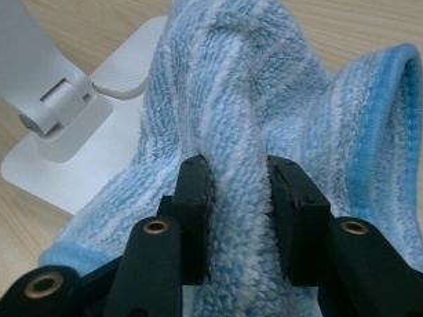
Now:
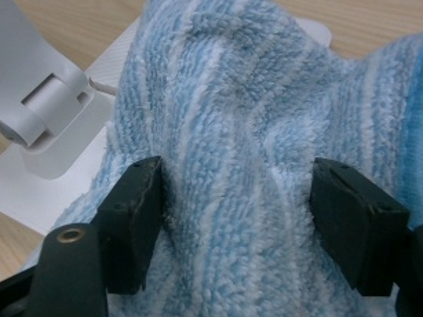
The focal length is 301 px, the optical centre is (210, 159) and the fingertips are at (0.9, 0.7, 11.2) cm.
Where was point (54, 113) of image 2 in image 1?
[65, 109]
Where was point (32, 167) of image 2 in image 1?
[44, 152]
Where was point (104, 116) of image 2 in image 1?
[103, 113]
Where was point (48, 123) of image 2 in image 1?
[60, 117]
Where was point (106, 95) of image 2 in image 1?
[105, 97]
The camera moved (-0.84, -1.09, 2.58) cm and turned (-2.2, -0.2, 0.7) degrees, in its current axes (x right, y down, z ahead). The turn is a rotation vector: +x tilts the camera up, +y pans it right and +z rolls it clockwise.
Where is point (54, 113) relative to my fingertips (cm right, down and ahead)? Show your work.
Same point in image 1: (65, 109)
Lens distortion: small
With the camera's turn undone = (65, 109) rotated by (2.2, 0.2, -0.7) degrees = (65, 99)
Disparity in y = 99 - 113 = -14 px
Pixels from centre = 99 - 159 = -60 px
Depth = (focal length * move down - pixels from centre * move ahead) / disparity = (301 * (-1.09) - (-60) * 2.58) / (-14) = (-328.09 - (-154.8)) / (-14) = -173.29 / (-14) = 12.4 cm
Right of the camera = (x - centre x) * depth / focal length = (54 - 210) * 12.4 / 301 = -6.4 cm
Down from the camera = (y - centre y) * depth / focal length = (113 - 159) * 12.4 / 301 = -1.9 cm
From the fingertips = (right, down, depth) - fingertips = (-6.4, -1.9, 12.4) - (0.9, 0.7, 11.2) = (-7.3, -2.6, 1.2) cm
Between the fingers? no
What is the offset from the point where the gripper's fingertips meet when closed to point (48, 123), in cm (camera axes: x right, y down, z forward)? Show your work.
Same point in image 1: (60, 117)
Lens distortion: small
With the camera's turn undone = (60, 117) rotated by (2.2, 0.2, -0.7) degrees = (60, 107)
Disparity in y = 107 - 123 = -16 px
Pixels from centre = 107 - 159 = -52 px
Depth = (focal length * move down - pixels from centre * move ahead) / disparity = (301 * (-1.09) - (-52) * 2.58) / (-16) = (-328.09 - (-134.16)) / (-16) = -193.93 / (-16) = 12.1 cm
Right of the camera = (x - centre x) * depth / focal length = (48 - 210) * 12.1 / 301 = -6.5 cm
Down from the camera = (y - centre y) * depth / focal length = (123 - 159) * 12.1 / 301 = -1.4 cm
From the fingertips = (right, down, depth) - fingertips = (-6.5, -1.4, 12.1) - (0.9, 0.7, 11.2) = (-7.4, -2.1, 0.9) cm
Between the fingers? no
